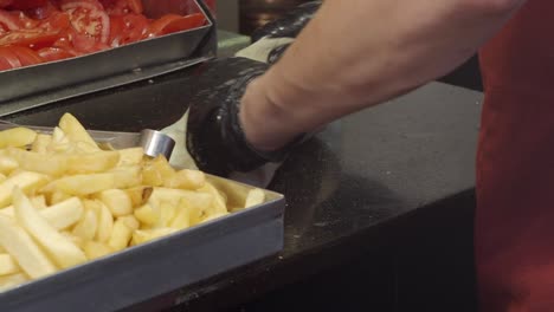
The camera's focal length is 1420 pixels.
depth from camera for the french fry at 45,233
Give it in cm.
98.7 cm

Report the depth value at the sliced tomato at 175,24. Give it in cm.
180.1 cm

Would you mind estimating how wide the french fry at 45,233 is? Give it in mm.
14 mm

